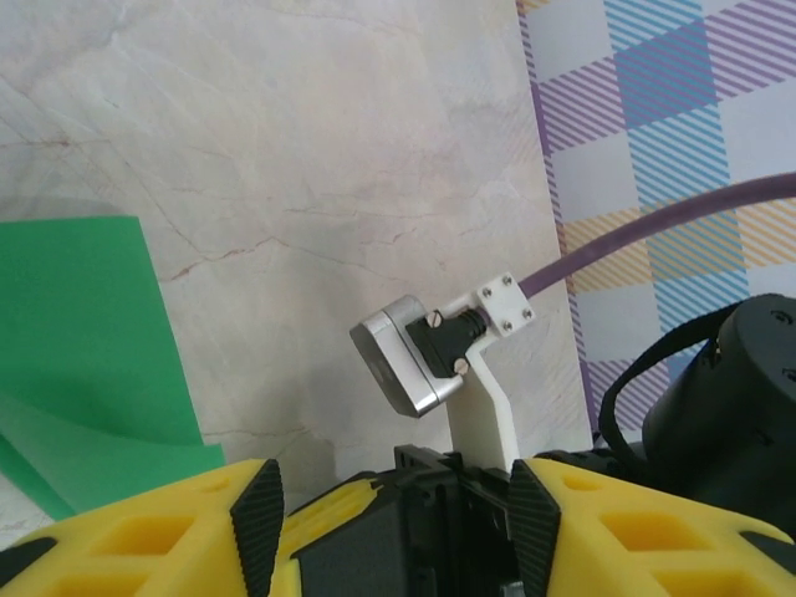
(1) I want to know how far the green paper sheet at (90, 360) is from the camera. (in mm) Just the number.
Solution: 149
(2) distance left right from fingers to the green paper sheet at (90, 360)? (in mm) Just the number. Count left as positive.
Solution: 93
